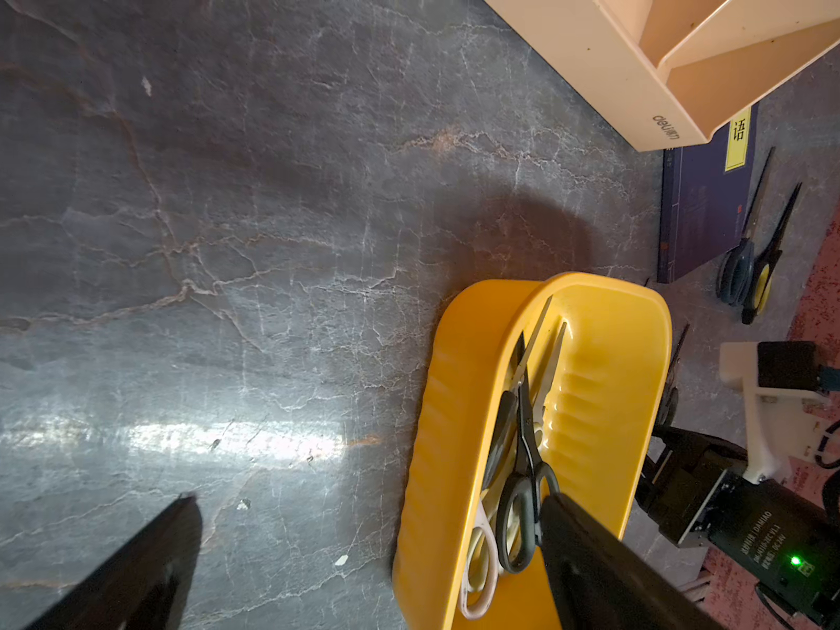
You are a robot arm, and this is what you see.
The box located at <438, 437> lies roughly 0.11 m from the fingertips.
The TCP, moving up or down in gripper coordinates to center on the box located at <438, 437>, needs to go 0.06 m down.
